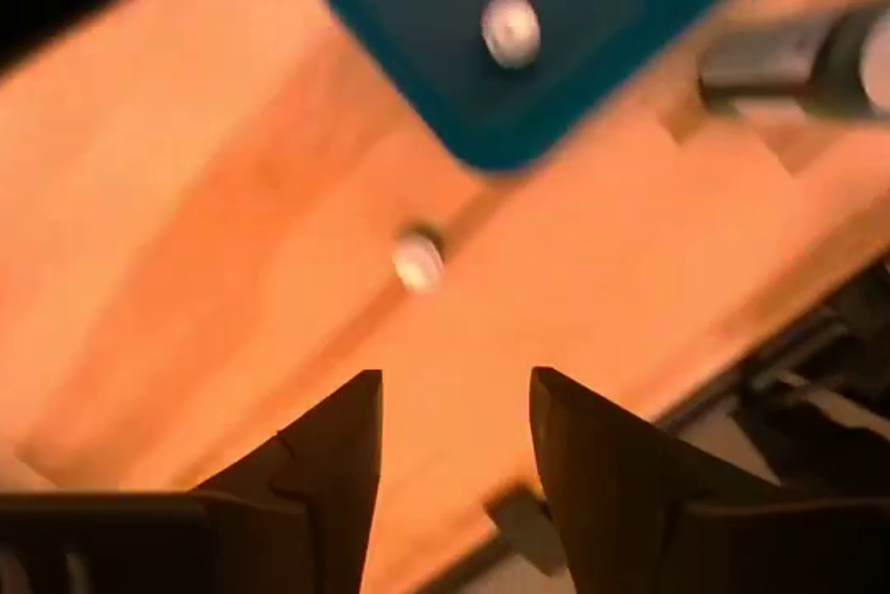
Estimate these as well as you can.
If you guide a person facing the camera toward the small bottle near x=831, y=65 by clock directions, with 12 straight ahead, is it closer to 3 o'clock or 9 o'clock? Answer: 9 o'clock
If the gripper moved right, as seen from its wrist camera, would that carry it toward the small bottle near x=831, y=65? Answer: yes
